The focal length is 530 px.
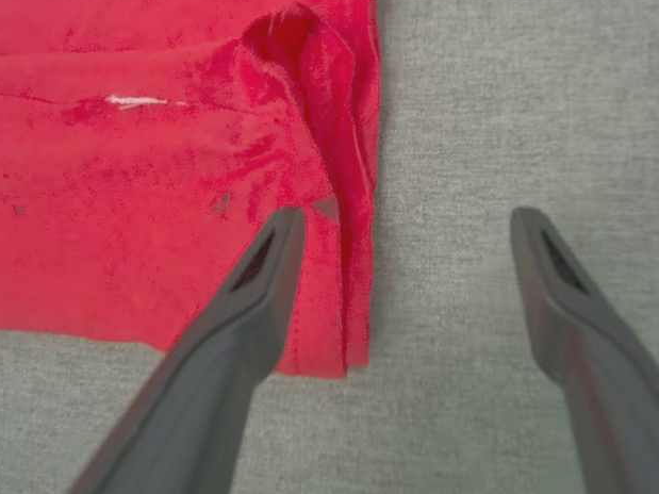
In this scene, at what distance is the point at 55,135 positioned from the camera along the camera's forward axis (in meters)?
0.180

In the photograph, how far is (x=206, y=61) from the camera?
0.541 feet

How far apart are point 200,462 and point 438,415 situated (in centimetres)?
9.3

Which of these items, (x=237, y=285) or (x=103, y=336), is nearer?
(x=237, y=285)

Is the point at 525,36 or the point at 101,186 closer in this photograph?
the point at 525,36

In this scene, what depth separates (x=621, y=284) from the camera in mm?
134

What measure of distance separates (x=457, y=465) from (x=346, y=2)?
13.9 centimetres

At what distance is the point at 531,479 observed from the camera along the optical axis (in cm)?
13.9

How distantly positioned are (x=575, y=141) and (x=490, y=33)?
0.138ft

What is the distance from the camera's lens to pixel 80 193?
0.178 metres

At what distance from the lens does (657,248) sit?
13.2cm

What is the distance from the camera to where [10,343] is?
0.612ft

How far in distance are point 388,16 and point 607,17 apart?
6.7cm

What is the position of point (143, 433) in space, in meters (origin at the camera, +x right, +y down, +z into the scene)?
(-0.022, 0.022, 0.068)

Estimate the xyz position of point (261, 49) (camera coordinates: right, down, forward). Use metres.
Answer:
(-0.020, -0.059, 0.154)

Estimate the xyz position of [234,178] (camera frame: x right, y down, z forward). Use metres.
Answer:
(-0.028, -0.021, 0.162)

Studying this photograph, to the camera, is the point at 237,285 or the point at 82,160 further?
the point at 82,160

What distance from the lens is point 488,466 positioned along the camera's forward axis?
142 millimetres

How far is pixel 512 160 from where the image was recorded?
0.471 feet

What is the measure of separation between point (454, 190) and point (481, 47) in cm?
4.5

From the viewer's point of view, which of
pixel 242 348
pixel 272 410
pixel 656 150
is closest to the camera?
pixel 242 348

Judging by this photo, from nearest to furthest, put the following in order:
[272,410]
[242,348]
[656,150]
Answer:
[242,348] < [656,150] < [272,410]
